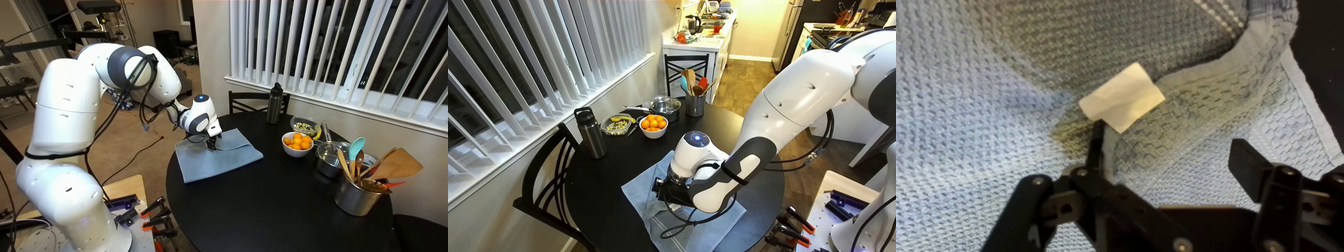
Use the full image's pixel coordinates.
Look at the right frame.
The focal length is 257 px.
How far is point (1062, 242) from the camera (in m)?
0.188
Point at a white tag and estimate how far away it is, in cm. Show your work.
Position in the image: (1121, 98)
Endpoints: (1093, 121), (1152, 81)
Apparent span = √((1152 - 1093)² + (121 - 81)²) = 71 px
True span ≈ 4.0 cm
Depth = focal length × true span / apparent span = 257 × 4.0 / 71 = 14.5 cm
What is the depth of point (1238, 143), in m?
0.150
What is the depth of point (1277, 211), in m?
0.084
